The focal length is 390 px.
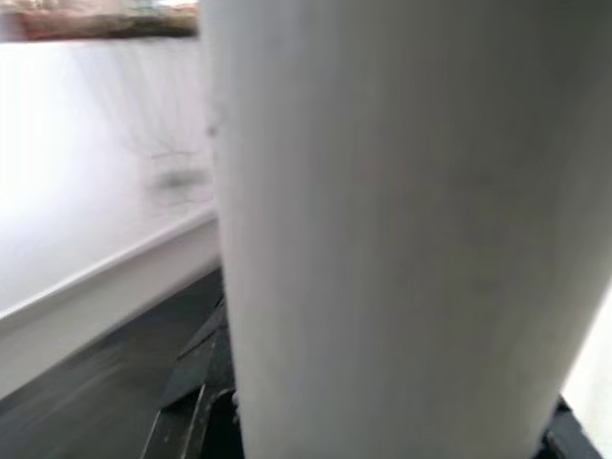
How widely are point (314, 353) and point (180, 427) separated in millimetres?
23

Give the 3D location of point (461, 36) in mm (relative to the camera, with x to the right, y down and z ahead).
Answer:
(15, -19, 38)

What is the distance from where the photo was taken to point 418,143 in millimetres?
42

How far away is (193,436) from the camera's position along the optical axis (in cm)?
5.7

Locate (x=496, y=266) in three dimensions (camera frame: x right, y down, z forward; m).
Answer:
(0.022, 0.004, 0.046)

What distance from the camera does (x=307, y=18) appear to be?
4.0cm

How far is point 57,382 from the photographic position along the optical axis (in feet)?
0.763

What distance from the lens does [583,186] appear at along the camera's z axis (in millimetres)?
44

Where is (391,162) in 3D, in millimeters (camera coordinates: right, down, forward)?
(9, -7, 43)

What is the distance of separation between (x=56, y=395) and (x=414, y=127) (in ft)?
0.863

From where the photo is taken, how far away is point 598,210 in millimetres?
46

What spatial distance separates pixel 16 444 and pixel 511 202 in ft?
0.850

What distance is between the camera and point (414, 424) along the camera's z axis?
5.7 centimetres

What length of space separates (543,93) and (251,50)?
0.102 ft

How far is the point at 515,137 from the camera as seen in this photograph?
40 millimetres

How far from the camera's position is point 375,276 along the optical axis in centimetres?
4.8

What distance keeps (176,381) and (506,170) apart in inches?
2.32
